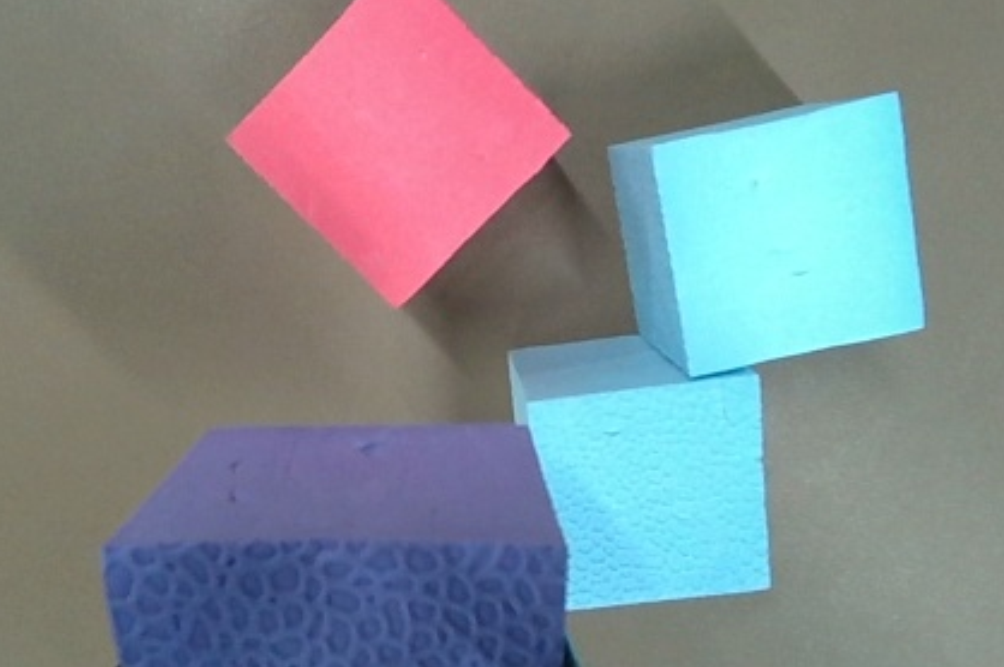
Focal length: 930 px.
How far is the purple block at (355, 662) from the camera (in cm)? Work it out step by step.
Physical span ≈ 6.0 cm
Opposite edges: (121, 662), (560, 662)
Span in the image = 560 - 121 = 439 px
Depth = focal length · physical span / span in the image = 930 · 6.0 / 439 = 12.7 cm
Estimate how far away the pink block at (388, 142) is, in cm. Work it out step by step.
Physical span ≈ 6.1 cm
Opposite edges: (309, 222), (485, 46)
Span in the image = √((485 - 309)² + (222 - 46)²) = 249 px
Depth = focal length · physical span / span in the image = 930 · 6.1 / 249 = 22.8 cm
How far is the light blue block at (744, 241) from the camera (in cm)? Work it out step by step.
Physical span ≈ 7.6 cm
Opposite edges: (627, 264), (910, 210)
Span in the image = √((910 - 627)² + (264 - 210)²) = 288 px
Depth = focal length · physical span / span in the image = 930 · 7.6 / 288 = 24.5 cm
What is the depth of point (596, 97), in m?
0.282
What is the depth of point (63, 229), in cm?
29.3
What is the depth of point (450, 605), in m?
0.123
